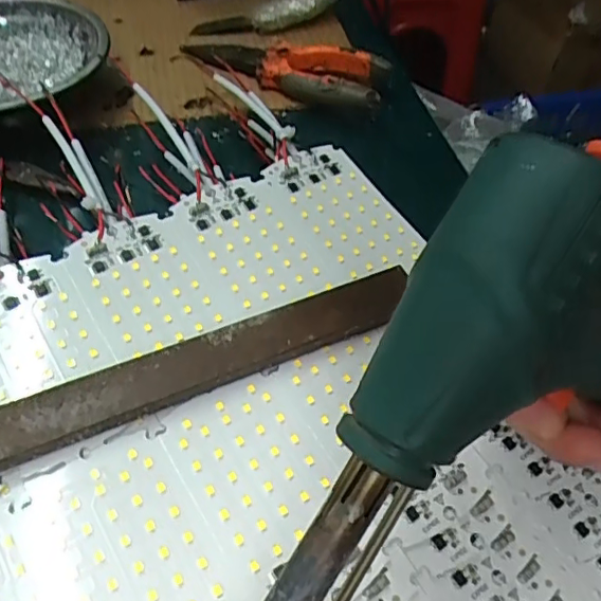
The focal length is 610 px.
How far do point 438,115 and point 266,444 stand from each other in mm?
560

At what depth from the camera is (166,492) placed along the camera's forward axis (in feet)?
0.702

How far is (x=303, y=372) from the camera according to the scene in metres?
0.245

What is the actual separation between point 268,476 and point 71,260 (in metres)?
0.125

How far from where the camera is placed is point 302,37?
0.462 meters

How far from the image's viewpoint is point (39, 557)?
0.198 metres

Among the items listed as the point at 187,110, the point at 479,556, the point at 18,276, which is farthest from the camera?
the point at 187,110

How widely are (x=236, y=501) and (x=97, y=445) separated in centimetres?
5.5

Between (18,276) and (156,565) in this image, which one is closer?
(156,565)

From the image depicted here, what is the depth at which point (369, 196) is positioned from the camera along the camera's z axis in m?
0.302

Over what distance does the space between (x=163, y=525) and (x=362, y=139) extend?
0.941 feet

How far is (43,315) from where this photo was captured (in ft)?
0.800

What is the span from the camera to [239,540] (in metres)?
0.207

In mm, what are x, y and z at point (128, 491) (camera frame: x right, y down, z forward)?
(-61, 67, 213)

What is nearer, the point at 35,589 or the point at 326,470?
the point at 35,589

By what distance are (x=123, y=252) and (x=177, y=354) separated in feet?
0.199

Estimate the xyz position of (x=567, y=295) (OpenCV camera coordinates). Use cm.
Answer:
(6.0, -0.1, 13.6)

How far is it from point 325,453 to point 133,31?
0.362 metres

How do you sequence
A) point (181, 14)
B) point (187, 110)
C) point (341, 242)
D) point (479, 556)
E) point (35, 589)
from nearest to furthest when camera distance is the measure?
1. point (35, 589)
2. point (479, 556)
3. point (341, 242)
4. point (187, 110)
5. point (181, 14)

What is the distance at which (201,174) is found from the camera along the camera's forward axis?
29.2 centimetres

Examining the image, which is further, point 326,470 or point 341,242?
point 341,242

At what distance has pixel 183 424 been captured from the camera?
0.227 m

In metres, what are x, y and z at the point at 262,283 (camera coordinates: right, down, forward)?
(-0.016, -0.008, 0.265)
